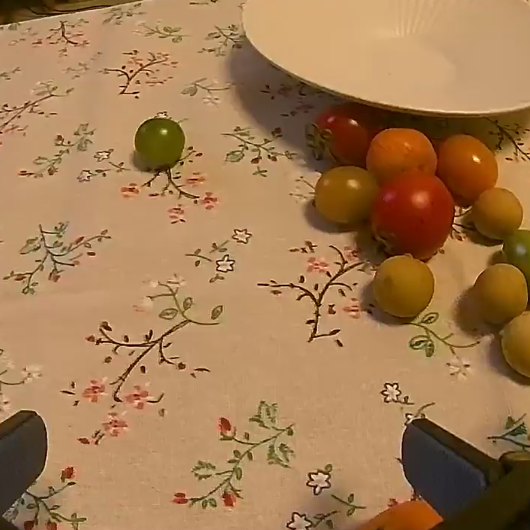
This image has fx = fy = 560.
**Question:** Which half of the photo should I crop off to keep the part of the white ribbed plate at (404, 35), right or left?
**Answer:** Left

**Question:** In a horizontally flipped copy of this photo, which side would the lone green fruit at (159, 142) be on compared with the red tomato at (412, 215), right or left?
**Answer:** Right

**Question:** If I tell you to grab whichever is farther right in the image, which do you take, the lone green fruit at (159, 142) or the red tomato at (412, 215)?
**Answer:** The red tomato

